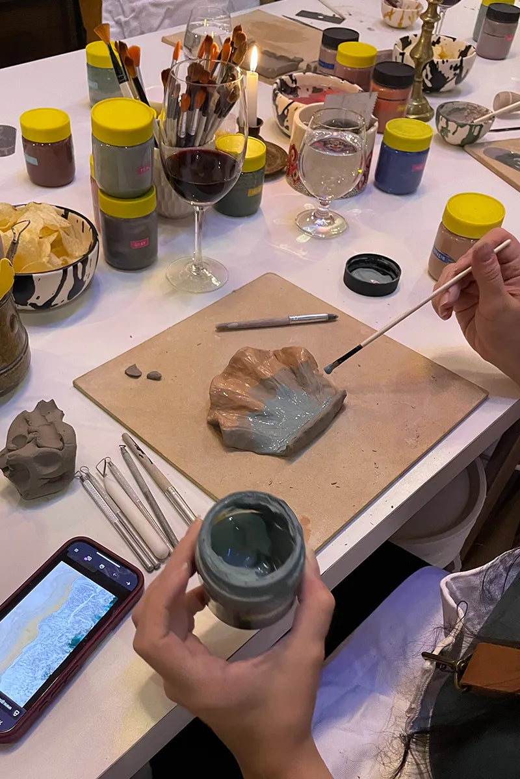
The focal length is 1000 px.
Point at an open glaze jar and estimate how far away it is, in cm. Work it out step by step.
Position in the image: (251, 558)
Edge pixels: (249, 628), (251, 491)
Size in the image = sqrt((251 - 249)**2 + (628 - 491)**2) = 137 px
Actual size ~ 8.5 cm
Depth = focal length * actual size / size in the image = 1000 * 8.5 / 137 = 62.0 cm
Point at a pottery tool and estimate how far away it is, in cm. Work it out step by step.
Position in the image: (406, 315)
Edge pixels: (325, 372), (509, 241)
Size in the image = sqrt((509 - 325)**2 + (372 - 241)**2) = 226 px
Actual size ~ 19.3 cm
Depth = focal length * actual size / size in the image = 1000 * 19.3 / 226 = 85.4 cm
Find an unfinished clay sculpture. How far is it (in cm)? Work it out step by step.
Position in the image: (273, 401)
Edge pixels: (210, 406), (346, 393)
Size in the image = sqrt((346 - 210)**2 + (406 - 393)**2) = 137 px
Actual size ~ 11.0 cm
Depth = focal length * actual size / size in the image = 1000 * 11.0 / 137 = 80.3 cm
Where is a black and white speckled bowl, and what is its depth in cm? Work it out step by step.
Position in the image: (58, 277)
Edge pixels: (28, 310), (97, 230)
Size in the image = sqrt((97 - 28)**2 + (310 - 230)**2) = 106 px
Actual size ~ 9.0 cm
Depth = focal length * actual size / size in the image = 1000 * 9.0 / 106 = 84.9 cm
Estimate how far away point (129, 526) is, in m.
0.723
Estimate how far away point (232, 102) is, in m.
0.865
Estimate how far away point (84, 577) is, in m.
0.684
